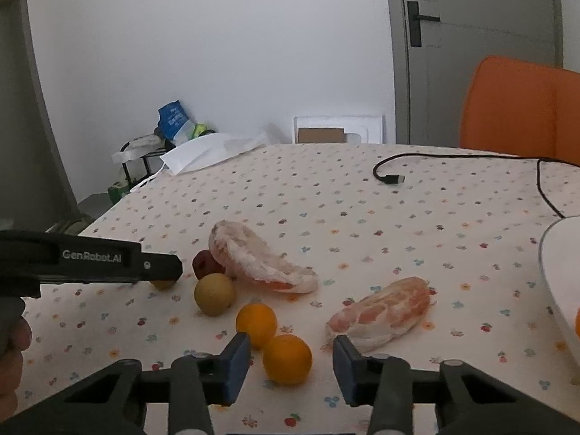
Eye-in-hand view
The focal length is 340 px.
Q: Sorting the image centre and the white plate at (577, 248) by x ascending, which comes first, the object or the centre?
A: the centre
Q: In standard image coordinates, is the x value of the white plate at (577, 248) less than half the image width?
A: no
